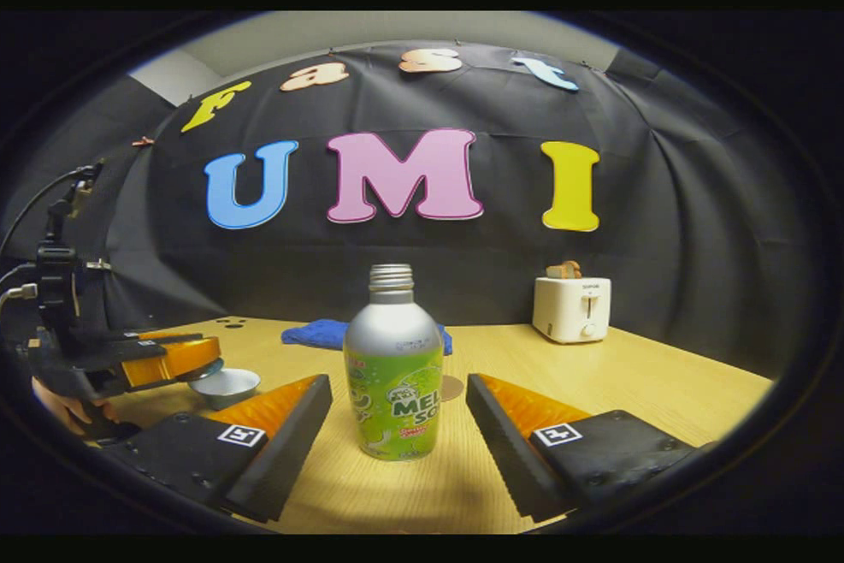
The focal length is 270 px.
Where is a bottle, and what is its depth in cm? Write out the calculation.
Pixel: (392, 338)
Endpoints: (345, 362), (441, 362)
Apparent size = 441 - 345 = 96 px
True size ~ 6.8 cm
Depth = focal length * true size / apparent size = 270 * 6.8 / 96 = 19.1 cm
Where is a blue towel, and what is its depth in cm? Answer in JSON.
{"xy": [323, 334], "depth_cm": 55.7}
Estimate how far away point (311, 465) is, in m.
0.178
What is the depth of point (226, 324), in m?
0.664
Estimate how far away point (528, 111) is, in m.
0.587
